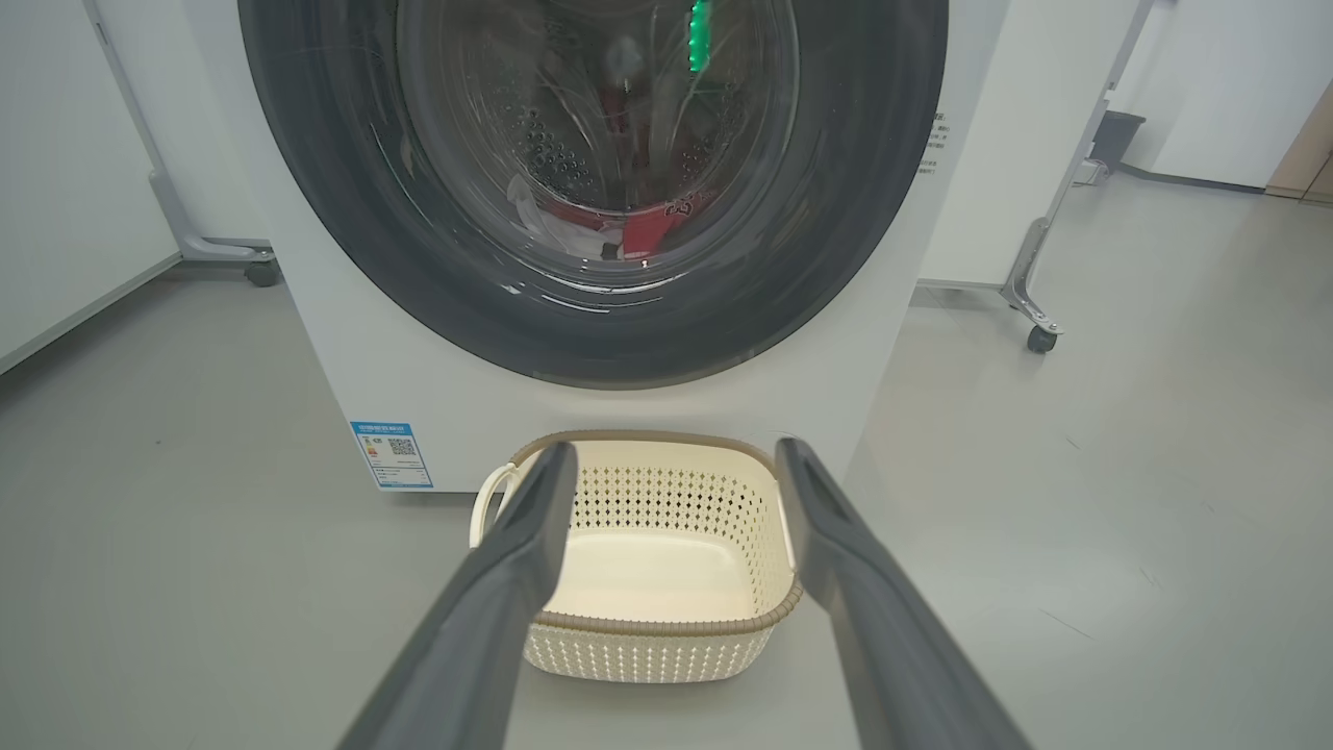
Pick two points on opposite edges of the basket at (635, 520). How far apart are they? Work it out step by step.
True size ≈ 24.1 cm
Opposite edges: (635, 432), (635, 681)
Apparent size = 681 − 432 = 249 px
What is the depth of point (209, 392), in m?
0.784
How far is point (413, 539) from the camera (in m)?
0.601
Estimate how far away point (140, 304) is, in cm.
97.2
